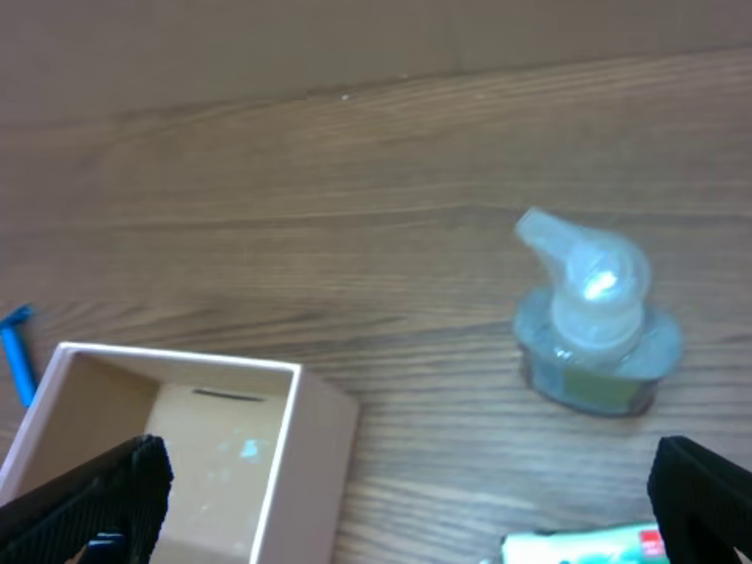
Q: How long is a straight line from the fingertips to the bottle?
A: 16.0 cm
